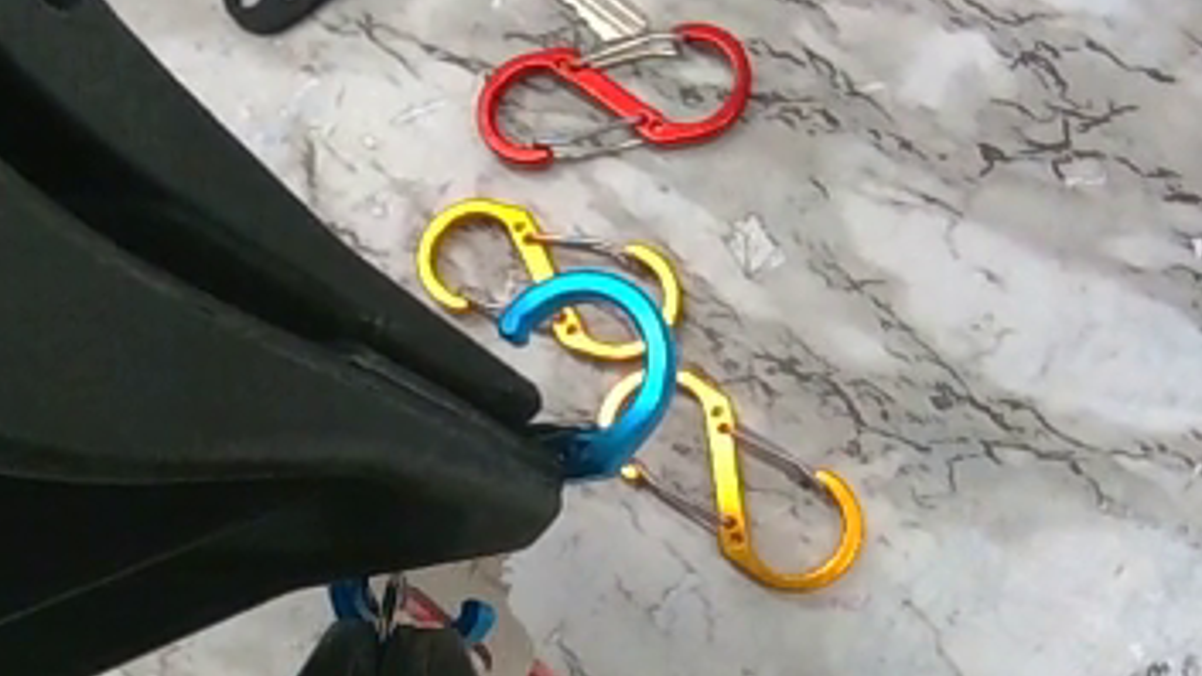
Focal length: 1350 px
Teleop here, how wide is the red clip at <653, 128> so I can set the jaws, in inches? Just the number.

0.8

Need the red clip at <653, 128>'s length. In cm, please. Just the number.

5.1

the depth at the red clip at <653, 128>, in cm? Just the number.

24.7

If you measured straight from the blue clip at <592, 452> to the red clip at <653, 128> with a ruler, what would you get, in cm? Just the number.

11.4

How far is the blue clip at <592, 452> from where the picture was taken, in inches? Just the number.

6.1

